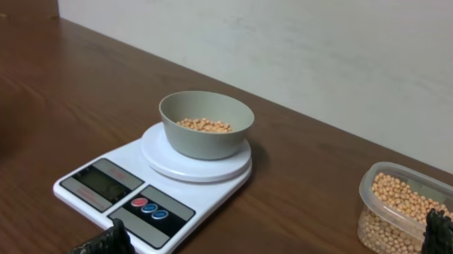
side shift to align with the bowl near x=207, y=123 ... Left: 9.4 centimeters
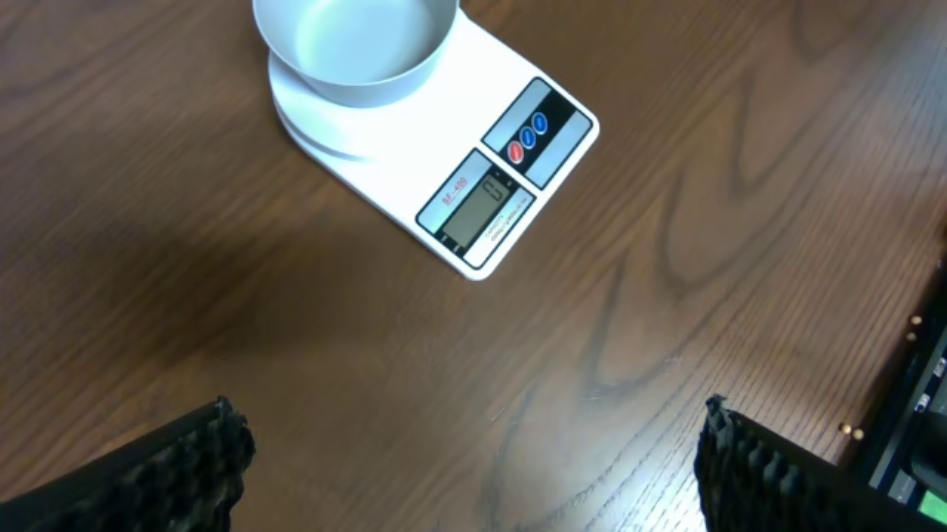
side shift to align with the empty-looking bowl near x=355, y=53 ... Left: 8.2 centimeters
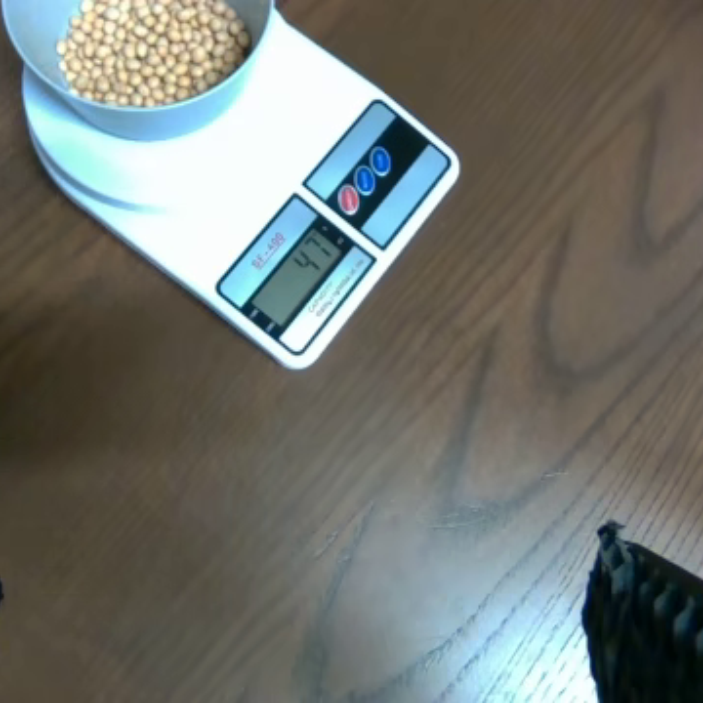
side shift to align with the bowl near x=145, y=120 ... Left: 6.8 centimeters
